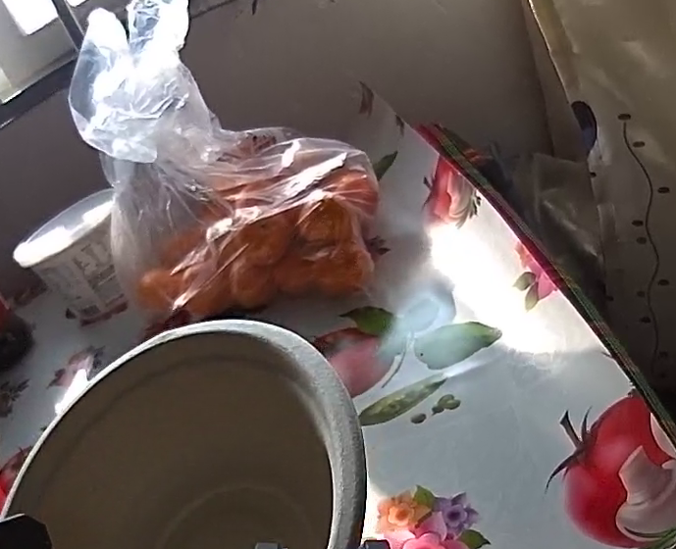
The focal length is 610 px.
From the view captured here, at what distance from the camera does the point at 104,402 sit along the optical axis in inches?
7.43

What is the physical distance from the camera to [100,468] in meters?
0.18

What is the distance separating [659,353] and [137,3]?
18.55 inches

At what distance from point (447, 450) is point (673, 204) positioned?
286mm

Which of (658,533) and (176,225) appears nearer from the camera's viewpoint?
(658,533)

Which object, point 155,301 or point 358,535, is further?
point 155,301

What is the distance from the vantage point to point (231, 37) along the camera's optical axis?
635 mm

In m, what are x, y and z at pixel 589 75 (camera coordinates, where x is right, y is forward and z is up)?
(0.191, 0.421, 0.161)

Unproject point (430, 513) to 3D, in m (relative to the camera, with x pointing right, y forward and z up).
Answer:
(0.041, 0.244, -0.102)

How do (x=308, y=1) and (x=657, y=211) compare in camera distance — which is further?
(x=308, y=1)

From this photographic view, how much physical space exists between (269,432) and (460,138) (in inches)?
22.77

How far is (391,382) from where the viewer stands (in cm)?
32.1

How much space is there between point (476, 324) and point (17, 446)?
0.35m

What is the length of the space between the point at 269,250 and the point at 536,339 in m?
0.19

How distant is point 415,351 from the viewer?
13.29 inches

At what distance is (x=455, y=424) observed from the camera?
28.1 centimetres

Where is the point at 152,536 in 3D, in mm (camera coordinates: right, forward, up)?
(-63, 181, -86)

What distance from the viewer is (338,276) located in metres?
0.40

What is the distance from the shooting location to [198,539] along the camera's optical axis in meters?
0.18

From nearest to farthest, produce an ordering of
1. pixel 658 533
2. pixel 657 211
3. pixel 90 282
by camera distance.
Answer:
pixel 658 533 → pixel 657 211 → pixel 90 282

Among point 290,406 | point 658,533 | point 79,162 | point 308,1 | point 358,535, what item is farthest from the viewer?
point 79,162

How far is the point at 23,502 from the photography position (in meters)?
0.17

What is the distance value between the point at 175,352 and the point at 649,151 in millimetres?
384
